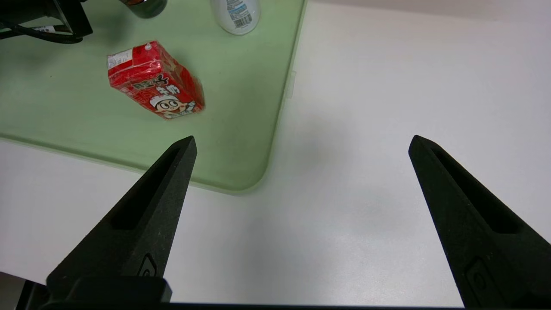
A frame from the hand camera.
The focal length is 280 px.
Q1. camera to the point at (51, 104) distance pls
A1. 33.2 cm

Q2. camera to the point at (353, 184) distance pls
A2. 27.6 cm

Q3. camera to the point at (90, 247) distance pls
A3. 6.5 cm

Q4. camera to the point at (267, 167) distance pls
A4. 28.9 cm

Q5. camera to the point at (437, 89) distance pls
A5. 28.0 cm

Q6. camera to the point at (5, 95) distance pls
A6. 34.1 cm

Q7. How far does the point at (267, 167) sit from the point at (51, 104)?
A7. 27.5 cm

